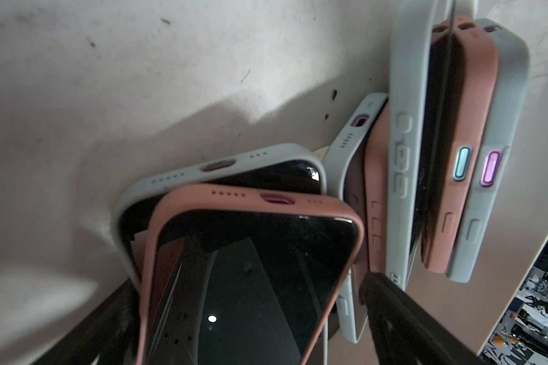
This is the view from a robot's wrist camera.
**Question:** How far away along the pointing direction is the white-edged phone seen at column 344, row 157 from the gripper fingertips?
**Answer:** approx. 0.020 m

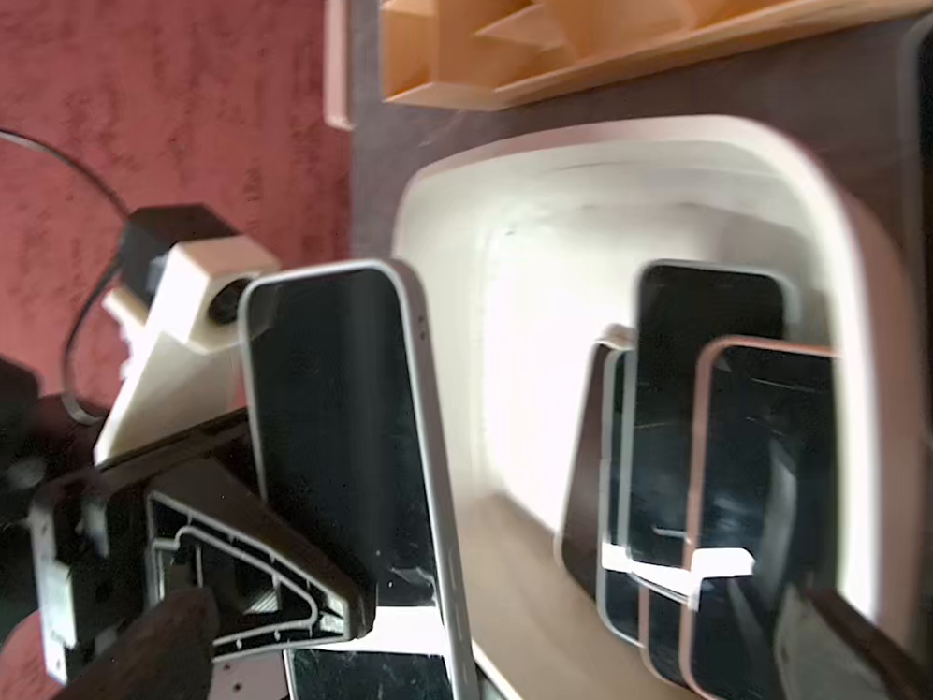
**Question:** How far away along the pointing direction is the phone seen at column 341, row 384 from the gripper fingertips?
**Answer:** approx. 0.099 m

